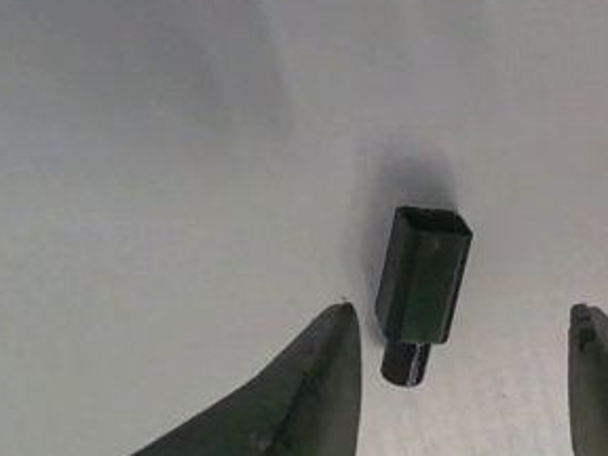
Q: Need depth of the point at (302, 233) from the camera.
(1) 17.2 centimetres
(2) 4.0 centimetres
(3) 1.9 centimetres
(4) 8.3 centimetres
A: 1
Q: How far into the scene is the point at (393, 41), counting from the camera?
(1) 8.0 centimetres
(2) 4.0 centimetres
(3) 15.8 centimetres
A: 3
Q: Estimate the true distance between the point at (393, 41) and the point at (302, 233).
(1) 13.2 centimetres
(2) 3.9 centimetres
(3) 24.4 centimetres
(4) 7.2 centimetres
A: 2
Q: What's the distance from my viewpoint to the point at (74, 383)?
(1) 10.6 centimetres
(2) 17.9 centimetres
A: 2
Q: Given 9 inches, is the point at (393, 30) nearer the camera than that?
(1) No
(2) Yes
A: 2
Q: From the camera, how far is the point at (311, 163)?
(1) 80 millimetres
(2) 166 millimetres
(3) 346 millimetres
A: 2
